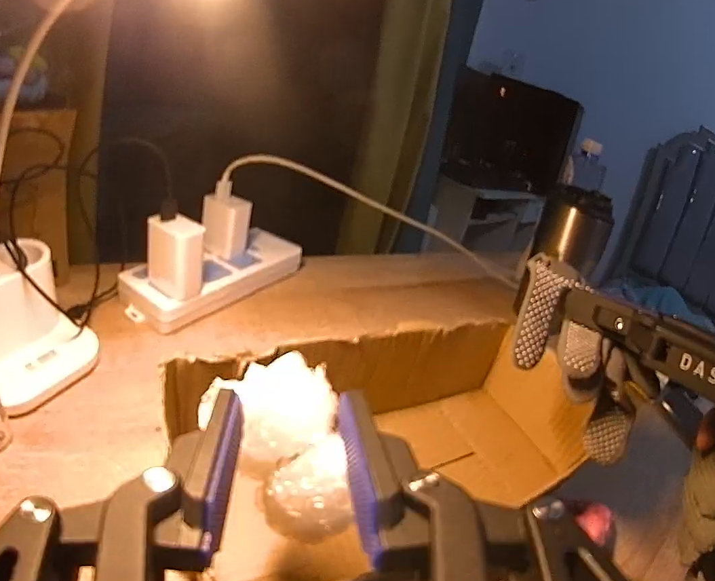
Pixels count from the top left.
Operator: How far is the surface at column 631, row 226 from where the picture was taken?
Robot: Roughly 1.74 metres from the viewpoint.
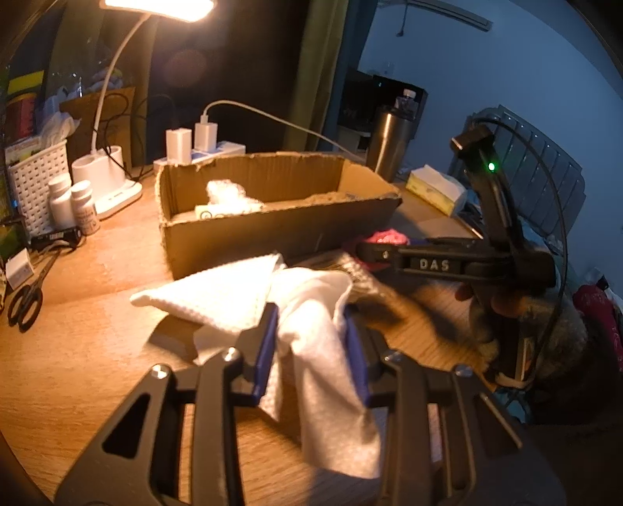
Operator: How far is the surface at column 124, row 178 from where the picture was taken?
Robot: Roughly 0.28 metres from the viewpoint.
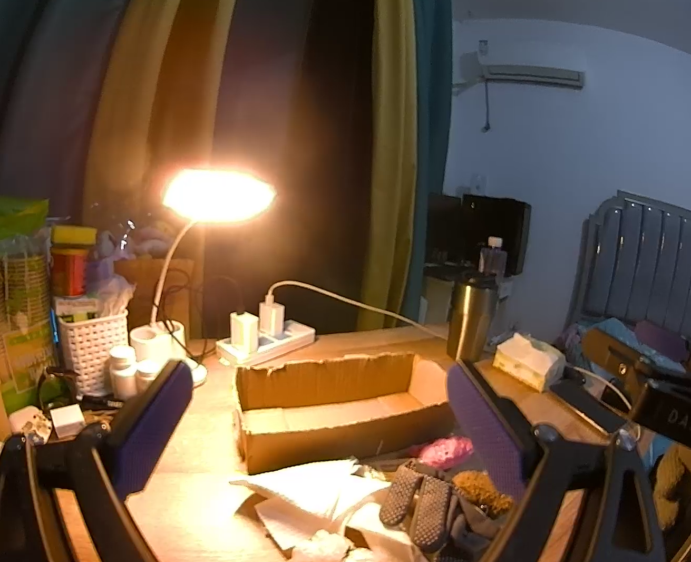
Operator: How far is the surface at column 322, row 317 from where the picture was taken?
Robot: Roughly 1.15 metres from the viewpoint.
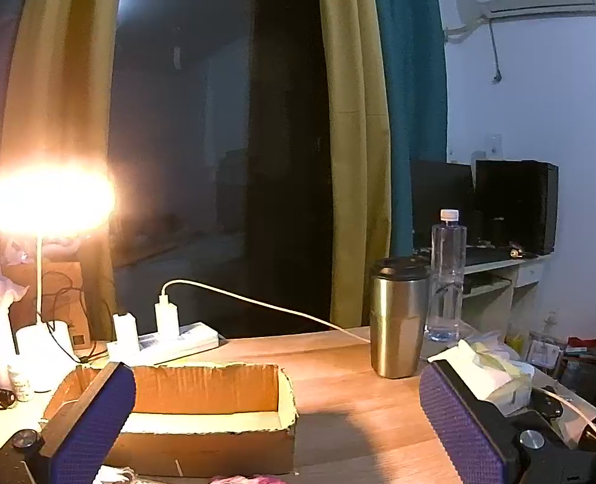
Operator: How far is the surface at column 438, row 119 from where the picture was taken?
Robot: Roughly 1.54 metres from the viewpoint.
